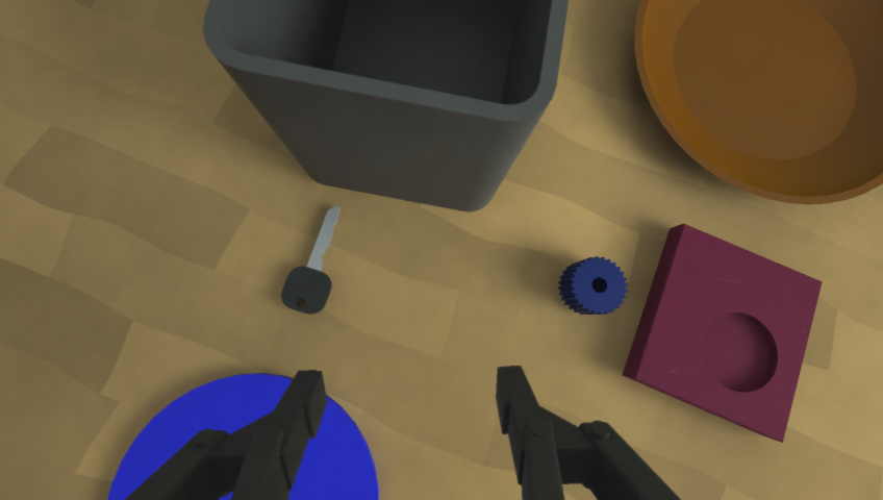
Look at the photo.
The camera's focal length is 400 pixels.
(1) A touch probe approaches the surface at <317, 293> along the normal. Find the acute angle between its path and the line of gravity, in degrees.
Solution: 0 degrees
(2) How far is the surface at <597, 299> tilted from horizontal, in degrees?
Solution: 0 degrees
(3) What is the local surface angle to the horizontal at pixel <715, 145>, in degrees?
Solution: 22 degrees
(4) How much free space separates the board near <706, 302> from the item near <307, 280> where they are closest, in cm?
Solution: 13.4 cm
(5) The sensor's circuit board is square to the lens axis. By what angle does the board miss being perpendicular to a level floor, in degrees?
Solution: 80 degrees
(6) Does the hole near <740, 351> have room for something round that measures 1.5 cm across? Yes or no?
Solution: yes
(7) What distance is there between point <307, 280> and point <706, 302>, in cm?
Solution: 17.3 cm
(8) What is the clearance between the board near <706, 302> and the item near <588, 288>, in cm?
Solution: 1.6 cm
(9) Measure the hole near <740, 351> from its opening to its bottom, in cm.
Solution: 0.4 cm
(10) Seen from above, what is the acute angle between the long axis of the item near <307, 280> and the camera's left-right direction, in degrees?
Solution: 73 degrees
